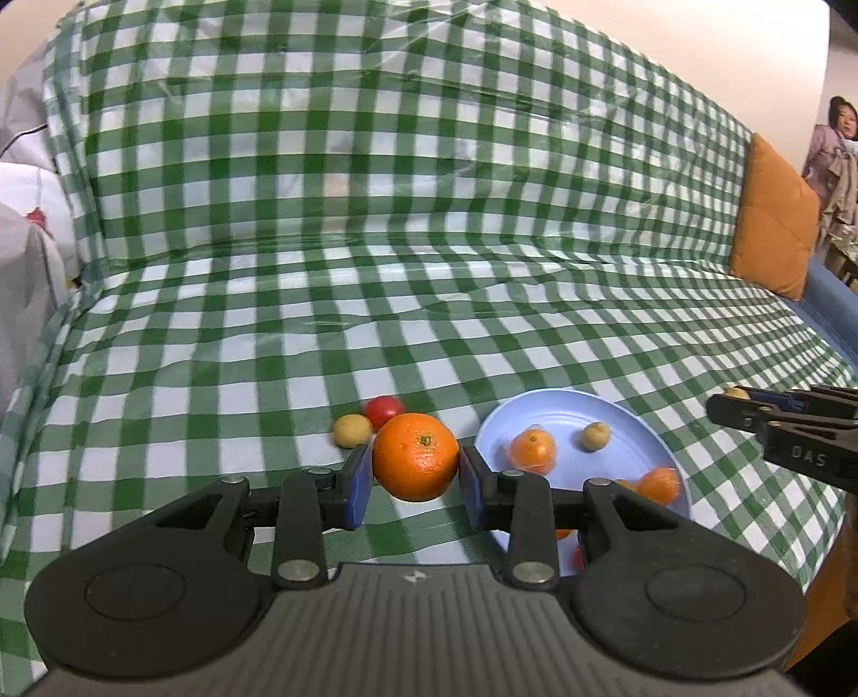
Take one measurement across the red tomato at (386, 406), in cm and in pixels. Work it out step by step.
Real size: about 2.9 cm
Edges: (369, 419), (398, 398)
Apparent size = sqrt((398 - 369)^2 + (419 - 398)^2) = 36 px
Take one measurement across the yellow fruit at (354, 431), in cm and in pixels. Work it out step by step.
Real size: about 3.0 cm
Edges: (333, 431), (371, 431)
Apparent size = 371 - 333 = 38 px
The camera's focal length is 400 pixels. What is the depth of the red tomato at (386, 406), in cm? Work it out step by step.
Depth = focal length * real size / apparent size = 400 * 2.9 / 36 = 32.2 cm
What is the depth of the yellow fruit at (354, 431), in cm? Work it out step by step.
Depth = focal length * real size / apparent size = 400 * 3.0 / 38 = 31.6 cm
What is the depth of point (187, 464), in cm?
25.8
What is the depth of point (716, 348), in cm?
53.1
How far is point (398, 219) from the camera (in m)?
0.546
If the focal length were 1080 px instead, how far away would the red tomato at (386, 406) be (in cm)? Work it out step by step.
Depth = focal length * real size / apparent size = 1080 * 2.9 / 36 = 87.0 cm
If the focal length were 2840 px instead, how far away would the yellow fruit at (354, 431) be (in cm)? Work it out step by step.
Depth = focal length * real size / apparent size = 2840 * 3.0 / 38 = 224.2 cm
